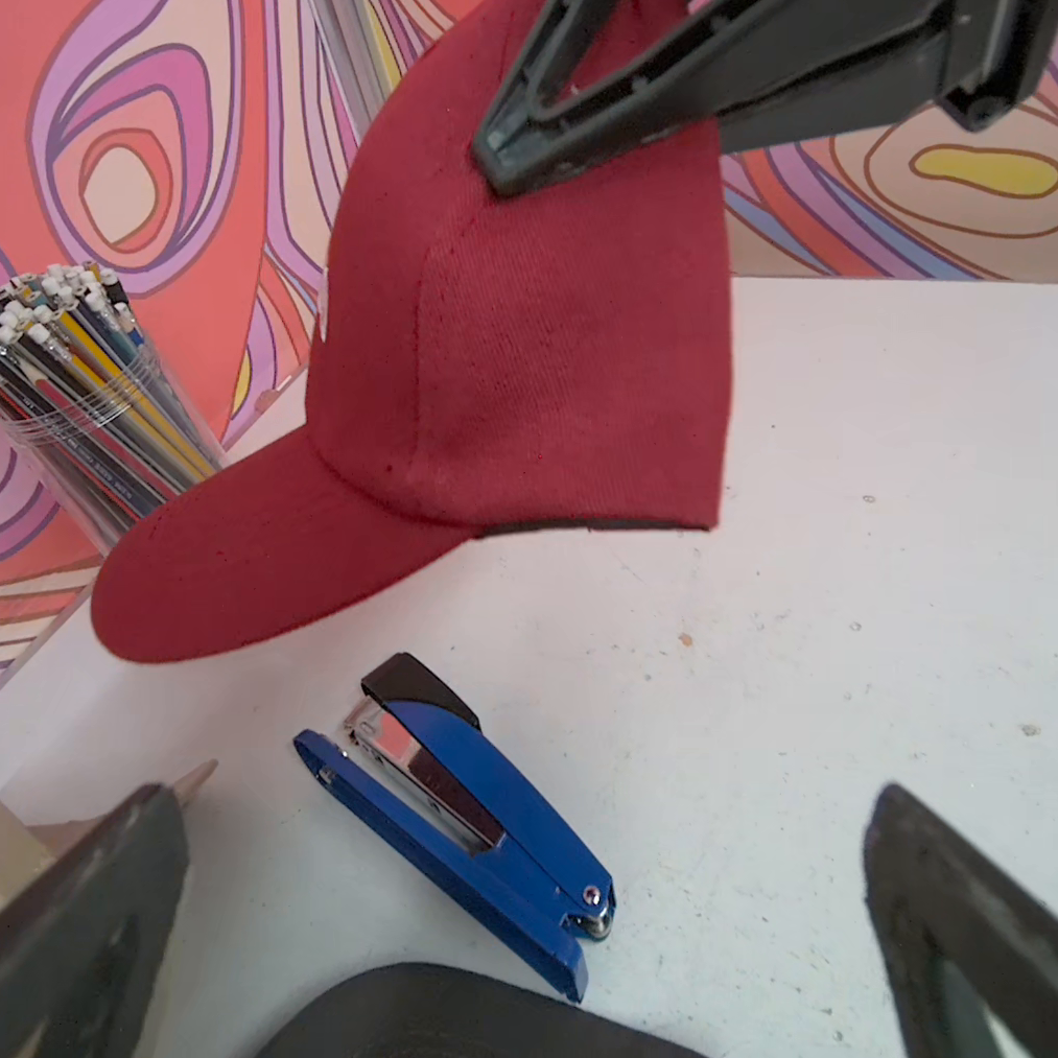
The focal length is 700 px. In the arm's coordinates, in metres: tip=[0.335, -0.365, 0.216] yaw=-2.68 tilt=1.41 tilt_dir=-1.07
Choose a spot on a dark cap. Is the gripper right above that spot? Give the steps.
Dark cap: at (462, 1017)
Spot straight below the gripper: below the image
Gap right in the image ≈ -0.061 m
Gap up in the image ≈ 0.034 m
Image right, in the arm's axes = (cos(yaw), sin(yaw)) = (cos(-2.68), sin(-2.68)) = (-0.895, -0.445)
Image up, in the arm's axes = (-sin(yaw), cos(yaw)) = (0.445, -0.895)
Move = gap right * image right + gap up * image up = -0.061 * (-0.895, -0.445) + 0.034 * (0.445, -0.895) = (0.070, -0.003) m
New position = tip + move = (0.335, -0.365) + (0.070, -0.003) = (0.405, -0.368) m
Length of the move = sqrt(0.070^2 + (-0.003)^2) = 0.070 m
Lined up (within 0.02 m)? 0.070 >= 0.02, so no
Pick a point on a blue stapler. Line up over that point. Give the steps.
Blue stapler: at (462, 809)
Spot straight below the gripper: below the image
Gap right in the image ≈ -0.061 m
Gap up in the image ≈ 0.095 m
Image right, in the arm's axes = (cos(yaw), sin(yaw)) = (cos(-2.68), sin(-2.68)) = (-0.895, -0.445)
Image up, in the arm's axes = (-sin(yaw), cos(yaw)) = (0.445, -0.895)
Move = gap right * image right + gap up * image up = -0.061 * (-0.895, -0.445) + 0.095 * (0.445, -0.895) = (0.097, -0.058) m
New position = tip + move = (0.335, -0.365) + (0.097, -0.058) = (0.432, -0.423) m
Length of the move = sqrt(0.097^2 + (-0.058)^2) = 0.113 m
Lined up to begin with (within 0.02 m)? 0.113 >= 0.02, so no
